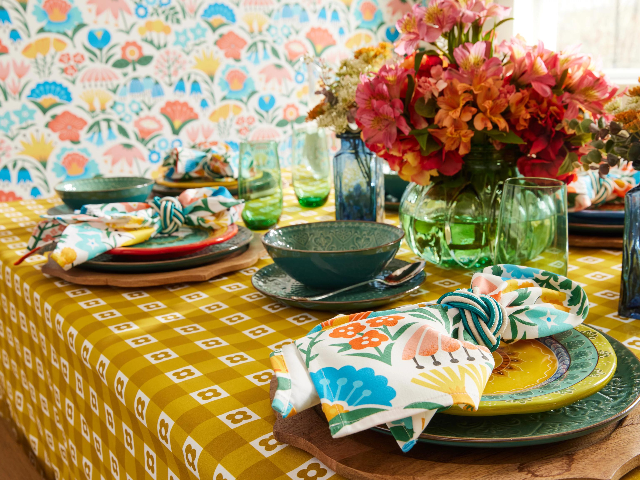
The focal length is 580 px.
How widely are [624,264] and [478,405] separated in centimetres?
43

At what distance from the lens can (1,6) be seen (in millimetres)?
2782

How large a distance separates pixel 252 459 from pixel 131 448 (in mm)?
276

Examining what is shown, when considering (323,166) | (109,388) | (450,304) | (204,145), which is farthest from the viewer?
(204,145)

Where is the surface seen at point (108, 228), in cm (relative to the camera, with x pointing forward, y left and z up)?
(104, 38, 2)

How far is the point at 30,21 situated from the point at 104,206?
2.28m

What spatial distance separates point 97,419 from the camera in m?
0.78

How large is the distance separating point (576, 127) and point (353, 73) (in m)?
0.50

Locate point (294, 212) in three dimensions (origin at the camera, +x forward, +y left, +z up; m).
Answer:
(1.46, 0.07, 0.07)

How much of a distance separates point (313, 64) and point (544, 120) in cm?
279

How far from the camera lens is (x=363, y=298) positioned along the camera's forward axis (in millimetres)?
785

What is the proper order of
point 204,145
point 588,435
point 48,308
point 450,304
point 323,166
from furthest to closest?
point 204,145 → point 323,166 → point 48,308 → point 450,304 → point 588,435

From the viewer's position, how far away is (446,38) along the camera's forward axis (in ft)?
2.92

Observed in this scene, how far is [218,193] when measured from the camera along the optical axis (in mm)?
1149

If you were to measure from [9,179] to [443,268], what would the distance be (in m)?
2.71

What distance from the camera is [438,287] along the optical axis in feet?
2.92

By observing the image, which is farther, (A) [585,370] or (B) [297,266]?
(B) [297,266]

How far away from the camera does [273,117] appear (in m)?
3.75

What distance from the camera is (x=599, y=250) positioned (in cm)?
105

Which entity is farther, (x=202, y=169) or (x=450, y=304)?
(x=202, y=169)

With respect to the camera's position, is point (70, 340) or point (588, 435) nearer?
point (588, 435)

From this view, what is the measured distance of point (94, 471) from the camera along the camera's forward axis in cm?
84

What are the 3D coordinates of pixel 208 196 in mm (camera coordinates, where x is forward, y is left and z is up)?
(1139, 218, 86)
